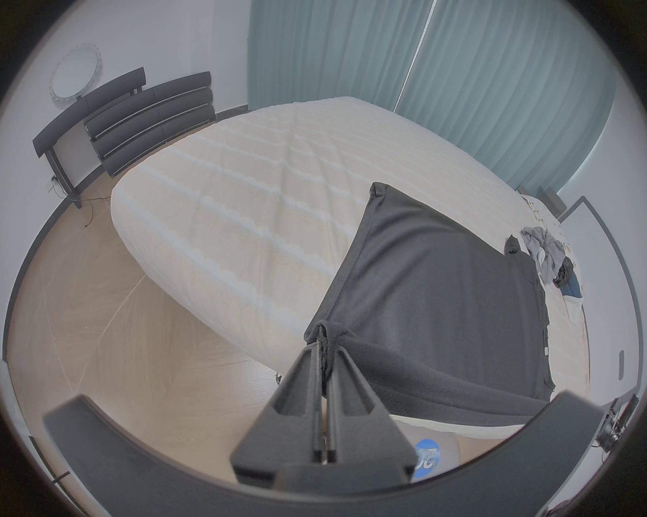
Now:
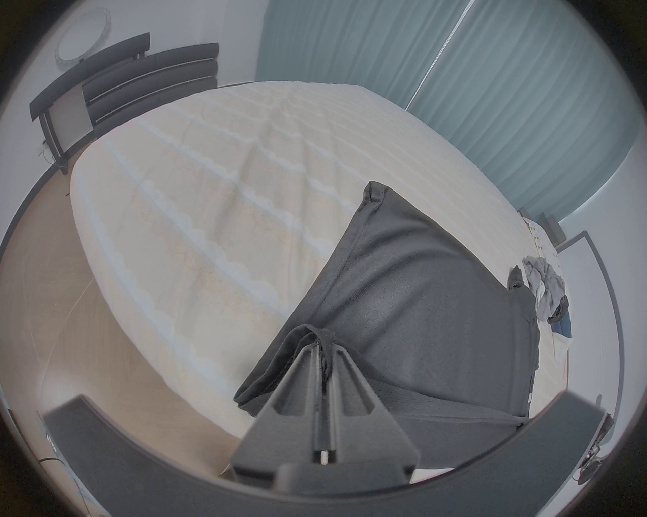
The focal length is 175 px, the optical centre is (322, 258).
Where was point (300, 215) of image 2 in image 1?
[329, 211]
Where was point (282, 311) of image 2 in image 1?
[330, 271]
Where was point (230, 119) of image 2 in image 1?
[255, 145]
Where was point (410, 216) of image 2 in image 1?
[408, 204]
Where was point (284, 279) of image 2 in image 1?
[328, 252]
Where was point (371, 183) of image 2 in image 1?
[374, 183]
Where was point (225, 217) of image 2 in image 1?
[278, 217]
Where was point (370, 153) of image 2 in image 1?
[369, 160]
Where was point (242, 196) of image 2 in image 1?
[286, 202]
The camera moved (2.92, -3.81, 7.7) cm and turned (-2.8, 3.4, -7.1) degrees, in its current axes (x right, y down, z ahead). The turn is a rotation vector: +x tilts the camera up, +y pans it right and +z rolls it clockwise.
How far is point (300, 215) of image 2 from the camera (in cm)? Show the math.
Same point in image 1: (329, 211)
Lens distortion: small
Corrected for the turn = (329, 211) rotated by (2.8, -3.4, 7.1) degrees = (325, 202)
Parallax in x = 325 − 300 = 25 px
Pixels from centre = 325 − 322 = 3 px
Depth = (focal length × move right − pixels from centre × move ahead) / parallax = (175 × 2.92 − 3 × 7.7) / 25 = (511 − 23.1) / 25 = 487.9 / 25 = 19.5 cm
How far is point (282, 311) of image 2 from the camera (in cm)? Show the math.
Same point in image 1: (330, 271)
Lens distortion: small
Corrected for the turn = (330, 271) rotated by (2.8, -3.4, 7.1) degrees = (318, 263)
Parallax in y = 263 − 311 = -48 px
Pixels from centre = 263 − 258 = 5 px
Depth = (focal length × move down − pixels from centre × move ahead) / parallax = (175 × (-3.81) − 5 × 7.7) / (-48) = (-666.75 − 38.5) / (-48) = -705.25 / (-48) = 14.7 cm
